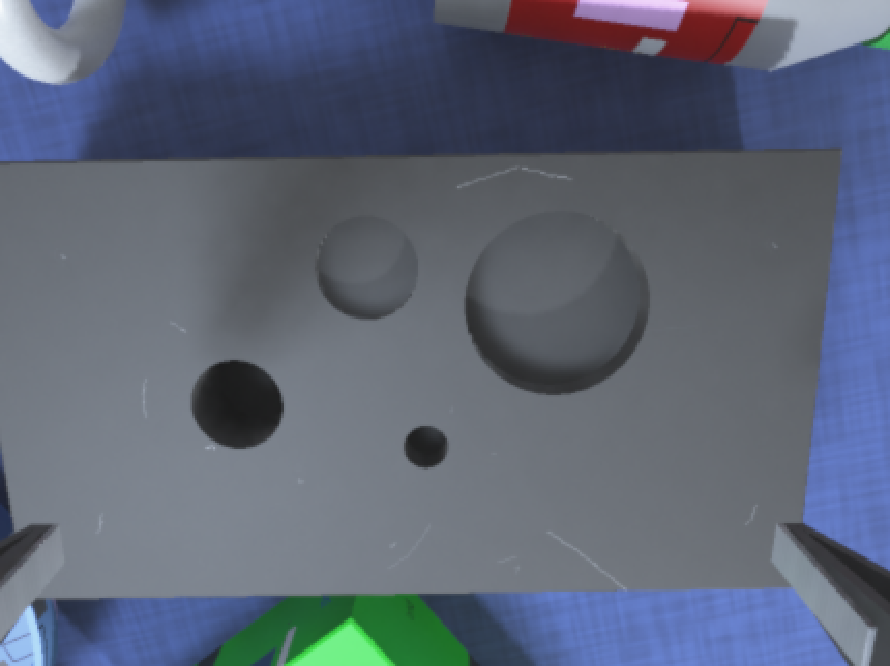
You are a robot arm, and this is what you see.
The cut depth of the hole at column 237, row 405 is 2.2 cm.
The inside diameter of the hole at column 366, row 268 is 2.0 cm.
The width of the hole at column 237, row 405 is 1.9 cm.
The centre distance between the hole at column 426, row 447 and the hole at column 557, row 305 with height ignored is 3.9 cm.
